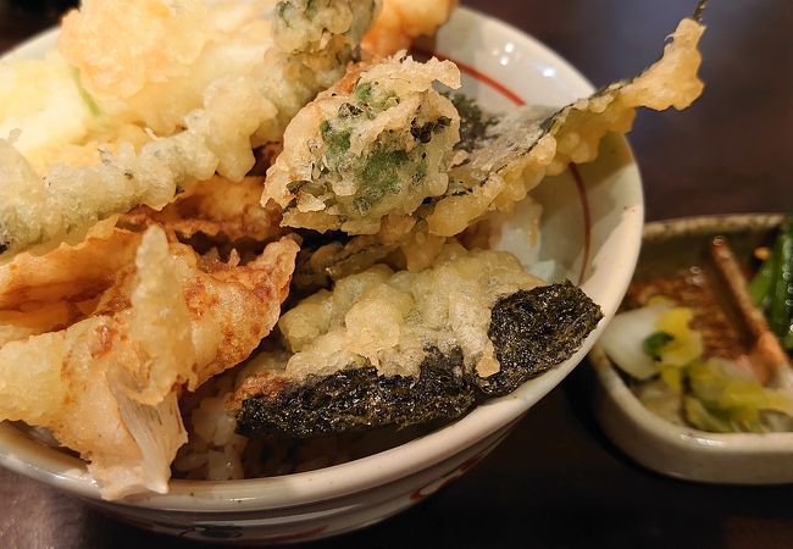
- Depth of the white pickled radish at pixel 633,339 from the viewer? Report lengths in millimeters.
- The depth is 304 mm.
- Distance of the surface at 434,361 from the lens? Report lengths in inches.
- Somewhere near 8.7 in.
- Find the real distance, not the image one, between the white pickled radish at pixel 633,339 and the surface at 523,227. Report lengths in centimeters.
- My estimate is 5.5 cm.
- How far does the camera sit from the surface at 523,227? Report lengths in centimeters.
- Depth: 27.1 cm.
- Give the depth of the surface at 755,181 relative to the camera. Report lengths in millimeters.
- 373 mm.
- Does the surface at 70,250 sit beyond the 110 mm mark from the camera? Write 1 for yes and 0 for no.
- 1
